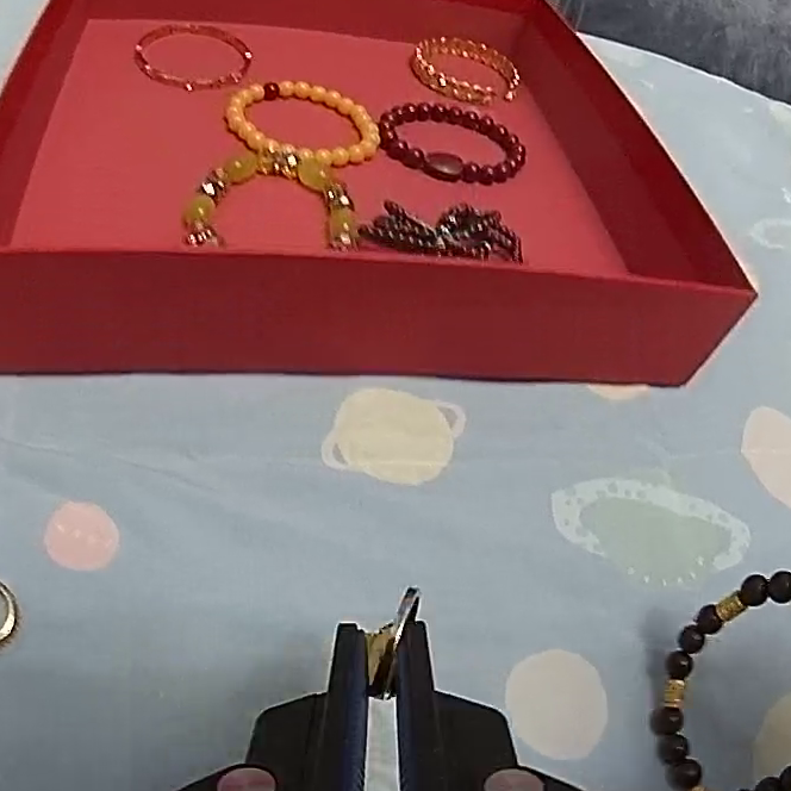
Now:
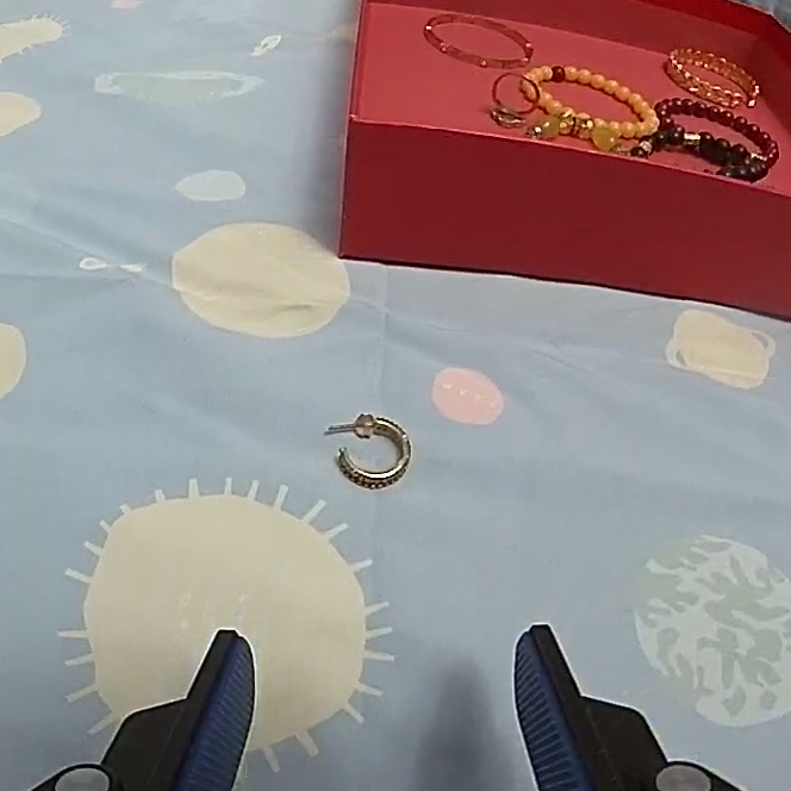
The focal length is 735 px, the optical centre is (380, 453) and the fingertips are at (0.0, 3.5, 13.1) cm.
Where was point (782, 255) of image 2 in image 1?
[477, 320]
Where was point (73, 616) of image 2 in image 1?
out of view
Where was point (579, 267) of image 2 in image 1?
[233, 357]
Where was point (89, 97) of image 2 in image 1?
out of view
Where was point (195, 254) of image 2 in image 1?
out of view
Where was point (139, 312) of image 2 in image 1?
out of view
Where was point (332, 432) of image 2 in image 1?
out of view
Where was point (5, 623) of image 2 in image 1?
out of view
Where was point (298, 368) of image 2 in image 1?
out of view
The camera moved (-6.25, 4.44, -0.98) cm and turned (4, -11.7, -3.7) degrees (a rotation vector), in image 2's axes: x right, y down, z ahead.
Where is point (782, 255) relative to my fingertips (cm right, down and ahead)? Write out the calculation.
Same point in image 1: (477, 320)
Lens distortion: too large to triangulate
Estimated depth ≈ 20.6 cm
Right of the camera ≈ 13.0 cm
Down from the camera ≈ -6.4 cm
Offset = (right, down, depth) − fingertips = (13.0, -6.4, 20.6) − (0.0, 3.5, 13.1) = (13.0, -9.9, 7.5) cm
Between the fingers? no
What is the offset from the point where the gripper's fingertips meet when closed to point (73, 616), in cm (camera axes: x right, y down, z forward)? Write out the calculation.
Same point in image 1: out of view, so can't triangulate
Estimated depth ≈ 14.5 cm
Right of the camera ≈ -6.6 cm
Down from the camera ≈ 3.5 cm
Offset = (right, down, depth) − fingertips = (-6.6, 3.5, 14.5) − (0.0, 3.5, 13.1) = (-6.6, 0.0, 1.4) cm
Between the fingers? no
